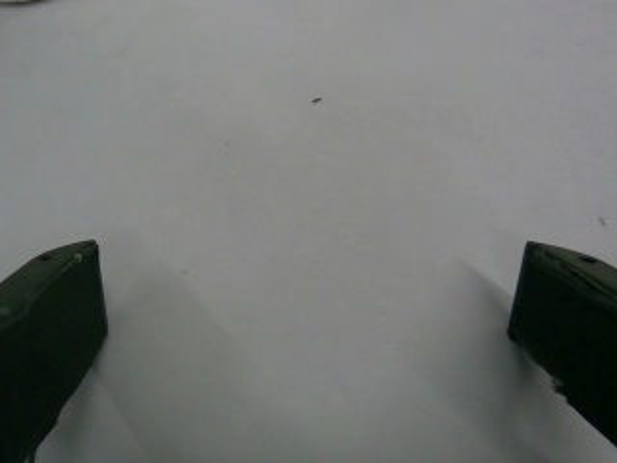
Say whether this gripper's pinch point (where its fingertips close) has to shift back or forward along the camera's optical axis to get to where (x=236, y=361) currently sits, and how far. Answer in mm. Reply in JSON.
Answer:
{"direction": "back", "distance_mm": 20}

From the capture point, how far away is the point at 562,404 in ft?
0.314

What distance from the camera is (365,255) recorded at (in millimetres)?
107

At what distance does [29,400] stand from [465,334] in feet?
0.289

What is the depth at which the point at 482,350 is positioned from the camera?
9.9 centimetres

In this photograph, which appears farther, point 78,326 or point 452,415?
point 452,415

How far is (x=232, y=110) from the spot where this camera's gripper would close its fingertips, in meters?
0.049

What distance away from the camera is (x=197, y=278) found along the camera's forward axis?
10.1cm

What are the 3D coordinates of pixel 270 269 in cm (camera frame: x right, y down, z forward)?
(-1.0, 0.9, 10.4)

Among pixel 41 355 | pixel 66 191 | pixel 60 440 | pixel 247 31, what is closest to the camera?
pixel 41 355

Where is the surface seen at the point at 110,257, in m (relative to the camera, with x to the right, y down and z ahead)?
(-0.050, 0.007, 0.101)

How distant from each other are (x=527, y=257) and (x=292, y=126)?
7.1 cm

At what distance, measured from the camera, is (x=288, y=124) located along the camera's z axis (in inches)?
4.87

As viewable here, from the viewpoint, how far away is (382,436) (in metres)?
0.089

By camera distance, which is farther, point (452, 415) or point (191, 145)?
point (191, 145)

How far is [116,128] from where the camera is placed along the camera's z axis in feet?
0.390

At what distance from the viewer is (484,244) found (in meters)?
0.111

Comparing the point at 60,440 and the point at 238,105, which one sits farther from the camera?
the point at 238,105

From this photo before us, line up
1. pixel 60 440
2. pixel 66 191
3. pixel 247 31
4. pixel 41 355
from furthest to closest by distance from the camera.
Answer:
pixel 247 31, pixel 66 191, pixel 60 440, pixel 41 355

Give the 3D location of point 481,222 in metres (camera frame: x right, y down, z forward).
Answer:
(0.045, -0.002, 0.114)

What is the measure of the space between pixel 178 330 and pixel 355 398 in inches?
1.67

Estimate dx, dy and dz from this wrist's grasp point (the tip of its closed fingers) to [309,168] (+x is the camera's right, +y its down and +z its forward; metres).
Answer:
(0.002, -0.024, 0.005)

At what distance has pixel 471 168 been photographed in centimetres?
12.2

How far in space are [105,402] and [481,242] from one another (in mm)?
98

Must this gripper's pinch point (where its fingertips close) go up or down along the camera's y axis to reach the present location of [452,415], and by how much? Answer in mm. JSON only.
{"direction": "down", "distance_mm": 33}

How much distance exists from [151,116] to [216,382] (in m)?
0.079

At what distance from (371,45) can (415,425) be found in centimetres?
11.4
